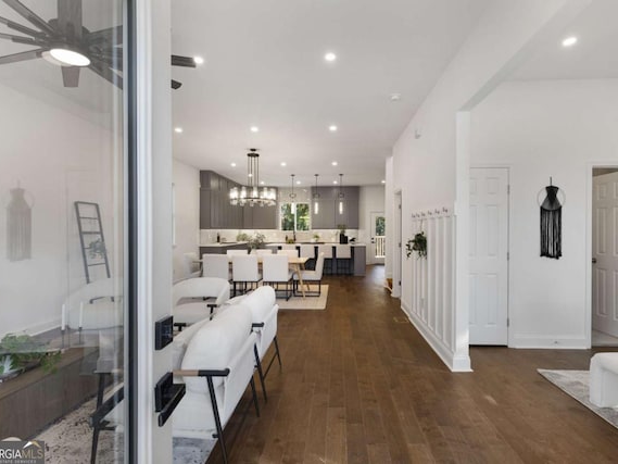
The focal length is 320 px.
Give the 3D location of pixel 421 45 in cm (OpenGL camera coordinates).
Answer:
(101, 166, -285)

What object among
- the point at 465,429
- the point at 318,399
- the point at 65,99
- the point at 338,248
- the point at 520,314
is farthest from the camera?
the point at 338,248

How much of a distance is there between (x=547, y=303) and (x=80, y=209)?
445 cm

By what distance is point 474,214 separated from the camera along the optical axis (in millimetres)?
3749

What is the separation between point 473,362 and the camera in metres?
3.31

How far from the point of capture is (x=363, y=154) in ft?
22.6

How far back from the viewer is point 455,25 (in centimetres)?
257

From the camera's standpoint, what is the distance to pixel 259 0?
2.36m

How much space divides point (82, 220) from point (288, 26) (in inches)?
99.7

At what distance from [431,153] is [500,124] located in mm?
834

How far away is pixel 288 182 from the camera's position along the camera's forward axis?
35.4 ft

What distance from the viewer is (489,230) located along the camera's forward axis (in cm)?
372

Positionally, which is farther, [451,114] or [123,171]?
[451,114]

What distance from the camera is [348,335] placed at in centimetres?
419

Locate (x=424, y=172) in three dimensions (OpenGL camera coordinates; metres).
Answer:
(1.50, 0.78, -4.16)

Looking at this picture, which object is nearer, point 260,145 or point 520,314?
point 520,314

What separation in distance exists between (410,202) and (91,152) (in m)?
4.65

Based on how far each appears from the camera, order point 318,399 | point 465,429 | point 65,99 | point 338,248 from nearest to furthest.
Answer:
point 65,99 < point 465,429 < point 318,399 < point 338,248

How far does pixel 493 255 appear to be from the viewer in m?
3.72

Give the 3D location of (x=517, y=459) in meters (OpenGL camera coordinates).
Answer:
(1.26, -1.37, -1.90)

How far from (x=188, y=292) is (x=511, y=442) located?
3.18 m

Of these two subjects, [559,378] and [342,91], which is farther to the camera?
[342,91]

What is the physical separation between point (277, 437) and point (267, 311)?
2.95 ft
